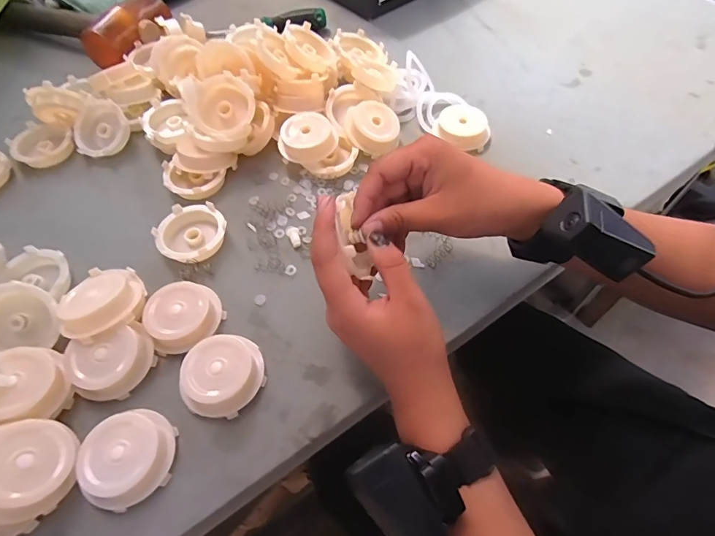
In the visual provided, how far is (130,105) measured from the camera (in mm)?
448

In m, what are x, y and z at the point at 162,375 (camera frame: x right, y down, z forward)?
(-0.143, 0.079, 0.311)

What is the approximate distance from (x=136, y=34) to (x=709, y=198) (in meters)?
0.818

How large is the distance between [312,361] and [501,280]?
0.165 meters

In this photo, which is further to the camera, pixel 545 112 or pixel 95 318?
pixel 545 112

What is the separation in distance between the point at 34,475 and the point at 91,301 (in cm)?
11.1

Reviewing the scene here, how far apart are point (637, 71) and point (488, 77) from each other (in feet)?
0.577

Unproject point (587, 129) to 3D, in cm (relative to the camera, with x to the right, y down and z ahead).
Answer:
(24.2, -14.6, 43.5)

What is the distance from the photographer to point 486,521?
244 mm

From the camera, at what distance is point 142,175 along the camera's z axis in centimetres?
43.6

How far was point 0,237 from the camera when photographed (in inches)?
15.29

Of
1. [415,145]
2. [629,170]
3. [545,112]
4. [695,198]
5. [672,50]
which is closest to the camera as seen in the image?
[415,145]

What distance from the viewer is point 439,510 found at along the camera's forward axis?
0.738 ft

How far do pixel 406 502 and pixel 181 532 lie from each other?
0.142 m

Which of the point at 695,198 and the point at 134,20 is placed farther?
the point at 695,198

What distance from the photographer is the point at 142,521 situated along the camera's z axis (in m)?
0.262

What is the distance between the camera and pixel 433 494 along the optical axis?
226mm

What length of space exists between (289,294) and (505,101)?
33.2 centimetres

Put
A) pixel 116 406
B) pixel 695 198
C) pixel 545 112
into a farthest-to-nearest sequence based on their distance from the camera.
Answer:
pixel 695 198, pixel 545 112, pixel 116 406

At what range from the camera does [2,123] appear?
471 mm

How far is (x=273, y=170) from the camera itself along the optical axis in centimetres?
41.9

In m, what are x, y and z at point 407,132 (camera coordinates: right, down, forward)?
(0.055, -0.146, 0.451)

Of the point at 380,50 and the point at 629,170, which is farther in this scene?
the point at 380,50
